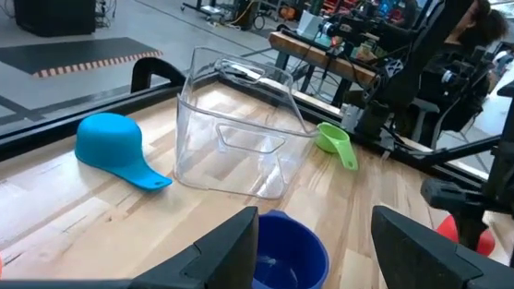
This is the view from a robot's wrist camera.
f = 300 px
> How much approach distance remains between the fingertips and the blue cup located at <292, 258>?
roughly 139 mm
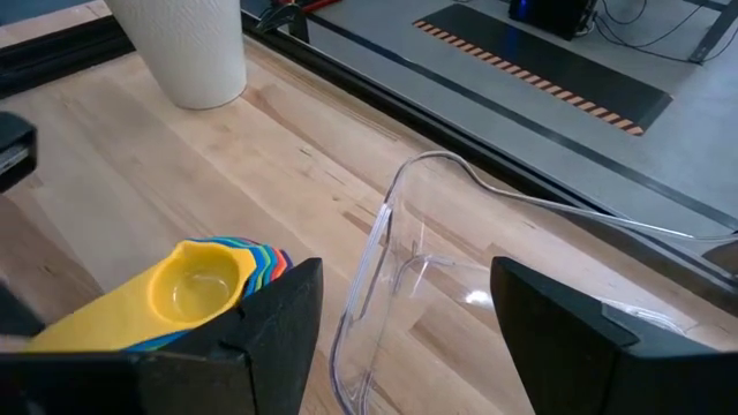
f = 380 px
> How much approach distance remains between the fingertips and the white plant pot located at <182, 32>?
roughly 293 mm
